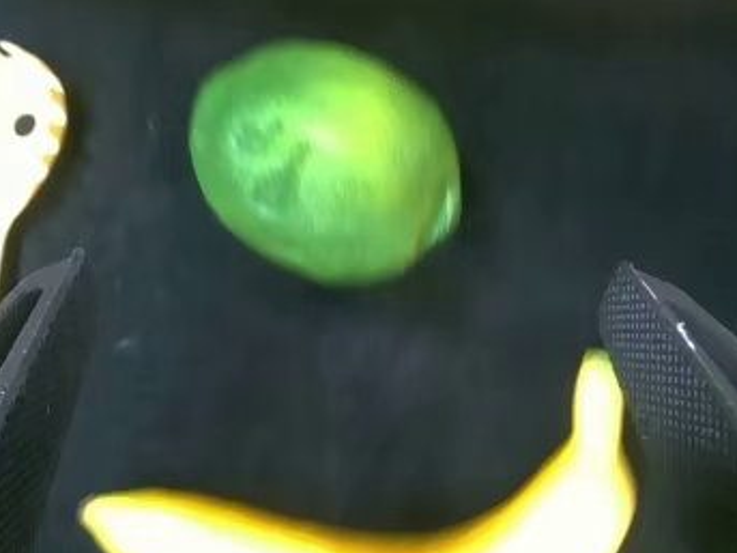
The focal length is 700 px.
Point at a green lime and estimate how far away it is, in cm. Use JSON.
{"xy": [323, 138], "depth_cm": 18.3}
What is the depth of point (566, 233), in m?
0.232
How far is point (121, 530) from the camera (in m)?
0.237
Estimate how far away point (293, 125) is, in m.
0.186
